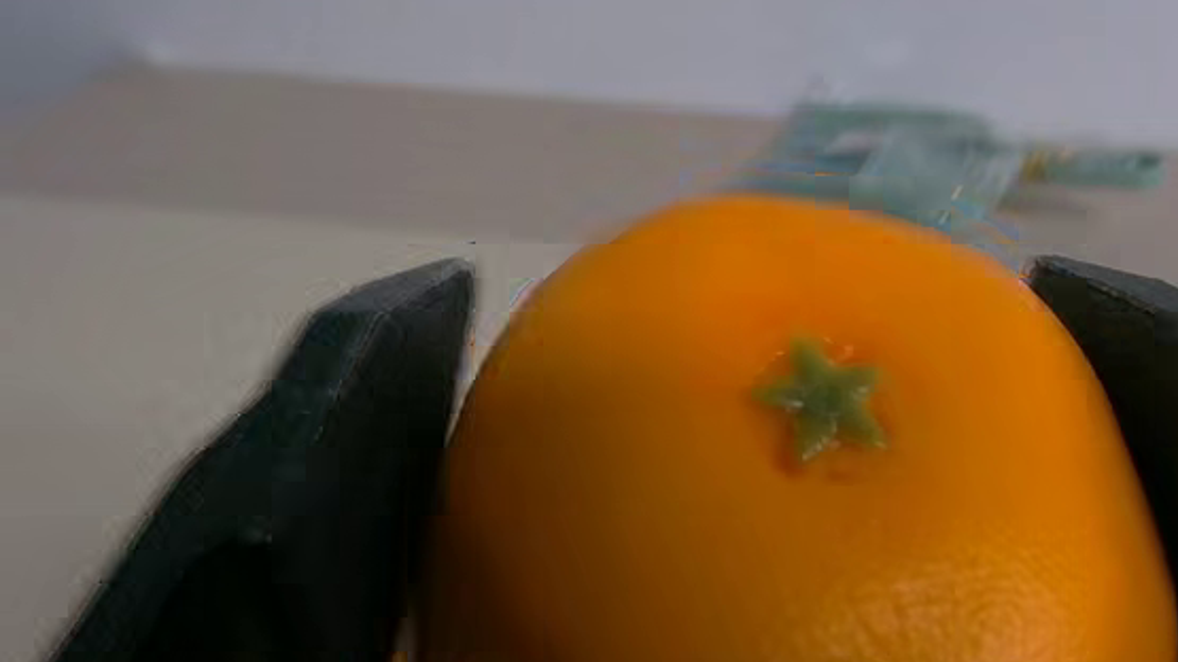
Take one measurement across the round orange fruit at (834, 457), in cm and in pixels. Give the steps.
Physical size ≈ 6.0 cm
Edges: (448, 457), (1128, 457)
Apparent size = 1128 − 448 = 680 px
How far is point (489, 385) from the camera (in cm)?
7.7
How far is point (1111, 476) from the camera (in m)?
0.070
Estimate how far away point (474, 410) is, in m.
0.076
